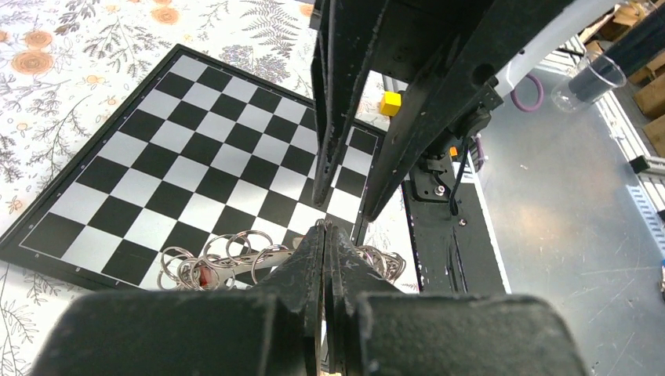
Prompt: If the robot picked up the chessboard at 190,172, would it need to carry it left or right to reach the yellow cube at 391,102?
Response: right

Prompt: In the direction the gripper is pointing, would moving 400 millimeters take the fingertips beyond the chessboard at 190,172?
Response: yes

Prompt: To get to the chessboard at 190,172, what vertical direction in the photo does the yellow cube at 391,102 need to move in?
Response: down

